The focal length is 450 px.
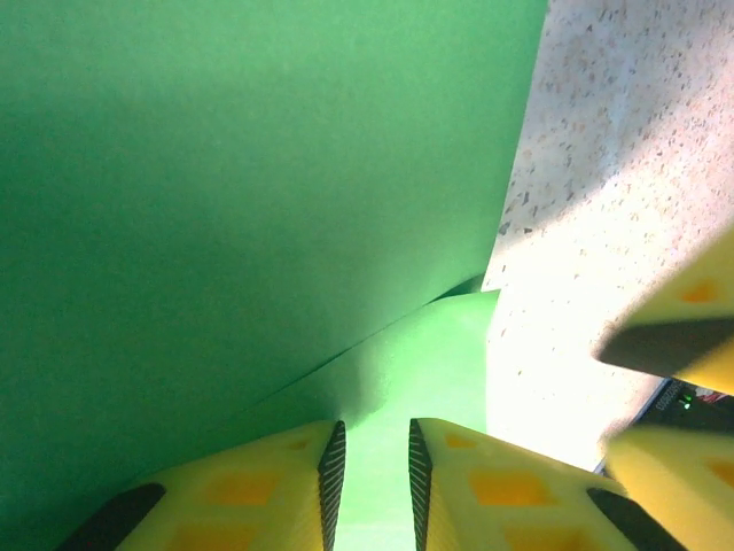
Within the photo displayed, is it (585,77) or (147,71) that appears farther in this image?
(585,77)

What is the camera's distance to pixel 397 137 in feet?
0.248

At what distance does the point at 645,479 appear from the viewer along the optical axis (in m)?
0.073

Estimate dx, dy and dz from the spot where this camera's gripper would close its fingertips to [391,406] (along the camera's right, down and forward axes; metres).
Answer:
(0.004, -0.004, 0.009)

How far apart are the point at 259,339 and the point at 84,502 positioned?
3.2cm

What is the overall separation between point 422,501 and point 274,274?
0.045m

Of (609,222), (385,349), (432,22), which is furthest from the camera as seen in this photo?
(609,222)

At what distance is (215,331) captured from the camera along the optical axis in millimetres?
65

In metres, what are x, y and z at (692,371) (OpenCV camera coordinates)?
(0.067, 0.020, 0.091)

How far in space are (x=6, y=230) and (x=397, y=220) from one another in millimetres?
57

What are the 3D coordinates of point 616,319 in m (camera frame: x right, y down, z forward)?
(0.114, 0.020, 0.202)

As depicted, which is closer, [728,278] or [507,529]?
[507,529]

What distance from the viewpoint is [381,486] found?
11.2cm

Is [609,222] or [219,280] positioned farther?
[609,222]

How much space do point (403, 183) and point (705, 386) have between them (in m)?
0.080

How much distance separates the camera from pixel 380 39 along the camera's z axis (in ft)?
0.217

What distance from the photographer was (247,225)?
2.44 inches

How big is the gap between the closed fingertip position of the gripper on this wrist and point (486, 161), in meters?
0.063

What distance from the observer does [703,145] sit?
197 mm

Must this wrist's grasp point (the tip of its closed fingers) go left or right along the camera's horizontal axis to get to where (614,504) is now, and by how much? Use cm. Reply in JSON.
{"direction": "right", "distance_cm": 3.2}

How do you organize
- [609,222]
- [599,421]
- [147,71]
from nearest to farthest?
1. [147,71]
2. [609,222]
3. [599,421]

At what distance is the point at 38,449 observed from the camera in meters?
0.054

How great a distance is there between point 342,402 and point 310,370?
0.014m

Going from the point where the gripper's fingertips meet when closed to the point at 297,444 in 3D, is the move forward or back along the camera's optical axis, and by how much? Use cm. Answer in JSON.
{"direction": "back", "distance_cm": 1.7}

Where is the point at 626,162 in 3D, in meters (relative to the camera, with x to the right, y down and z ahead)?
(0.085, -0.037, 0.145)

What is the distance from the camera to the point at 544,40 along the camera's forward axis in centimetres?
9.3

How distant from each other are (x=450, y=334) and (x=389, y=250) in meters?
0.034
